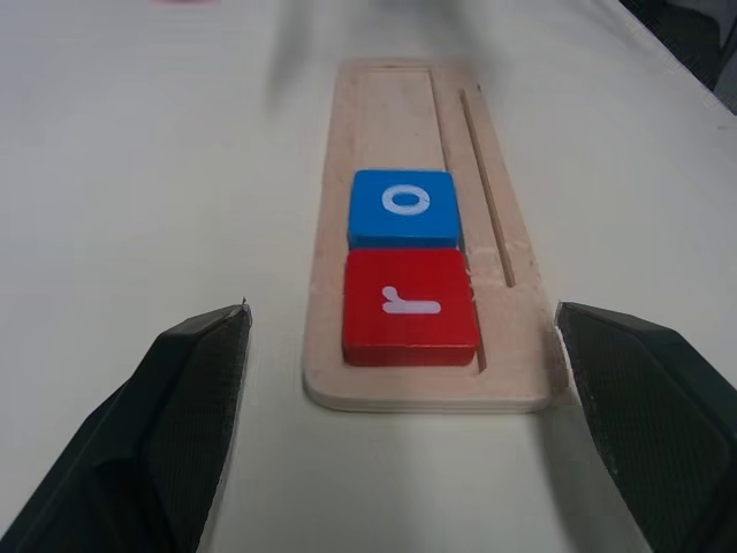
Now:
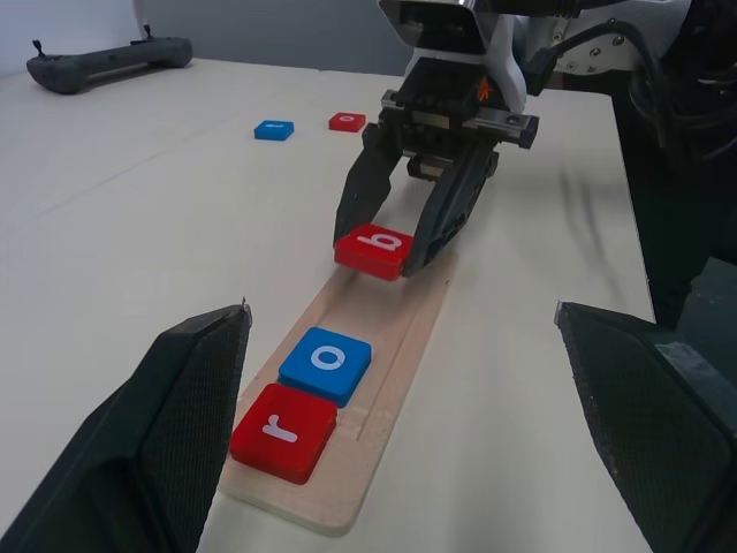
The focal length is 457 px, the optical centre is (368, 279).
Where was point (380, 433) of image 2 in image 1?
[529, 270]
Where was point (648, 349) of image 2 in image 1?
on the gripper
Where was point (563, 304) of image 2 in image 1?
on the gripper
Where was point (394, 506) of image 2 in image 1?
hidden
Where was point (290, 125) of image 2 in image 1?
out of view
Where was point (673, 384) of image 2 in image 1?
on the gripper
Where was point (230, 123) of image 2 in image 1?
out of view
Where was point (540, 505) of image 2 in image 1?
out of view
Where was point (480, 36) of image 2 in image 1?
out of view
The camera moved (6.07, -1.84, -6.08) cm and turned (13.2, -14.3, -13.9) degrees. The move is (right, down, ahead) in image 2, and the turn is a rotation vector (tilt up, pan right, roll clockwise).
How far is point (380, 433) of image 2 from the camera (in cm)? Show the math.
Same point in image 1: (529, 270)
Lens distortion: small
Without the rotation = (529, 270) rotated by (-13.2, 14.3, 13.9) degrees = (664, 444)
Parallax in x = 664 - 380 = 284 px
Pixels from centre = 664 - 368 = 296 px
Depth = (focal length * move right - pixels from centre * move ahead) / parallax = (457 * 6.07 - 296 * (-6.08)) / 284 = (2773.99 - (-1799.68)) / 284 = 4573.67 / 284 = 16.1 cm
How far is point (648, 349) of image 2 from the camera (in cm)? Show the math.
Same point in image 1: it moves with the camera, so can't triangulate
Estimated depth ≈ 7.1 cm
